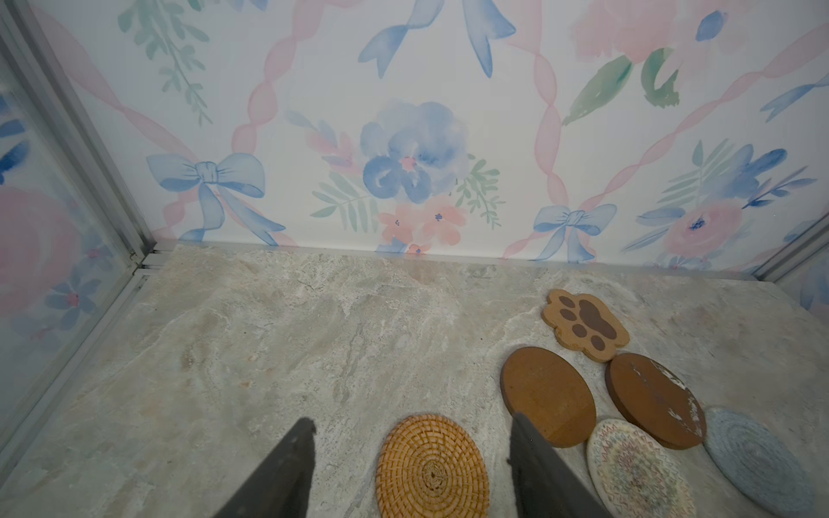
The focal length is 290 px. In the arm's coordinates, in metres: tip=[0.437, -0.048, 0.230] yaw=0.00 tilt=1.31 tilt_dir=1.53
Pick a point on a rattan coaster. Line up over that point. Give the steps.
Rattan coaster: at (432, 467)
Where the gripper would land: below the picture
Offset right in the picture ~ 0.055 m
Offset up in the picture ~ 0.049 m
Picture right, in the arm's axes = (cos(yaw), sin(yaw)) = (cos(0.00), sin(0.00)) = (1.000, 0.000)
Picture up, in the arm's axes = (-sin(yaw), cos(yaw)) = (0.000, 1.000)
Move = offset right * picture right + offset up * picture up = 0.055 * (1.000, 0.000) + 0.049 * (0.000, 1.000) = (0.055, 0.049) m
Target = tip + move = (0.437, -0.048) + (0.055, 0.049) = (0.492, 0.001) m
Distance to move = sqrt(0.055**2 + 0.049**2) = 0.074 m
Lined up before the move (within 0.02 m)? 0.074 >= 0.02, so no
